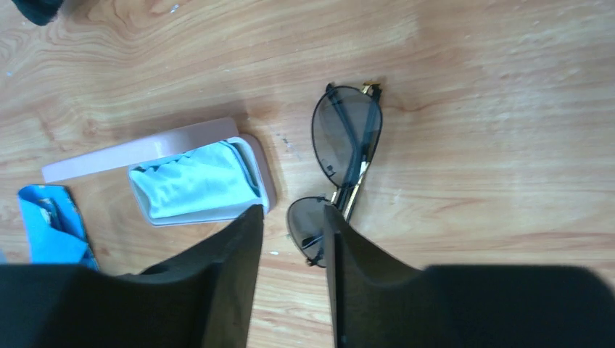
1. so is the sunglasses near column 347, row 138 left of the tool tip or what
No
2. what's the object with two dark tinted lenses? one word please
sunglasses
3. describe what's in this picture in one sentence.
a dark gripper is over a wooden surface with a folded pair of sunglasses, an open pale case lined in light blue, and a bright blue cloth-like item at the left edge.
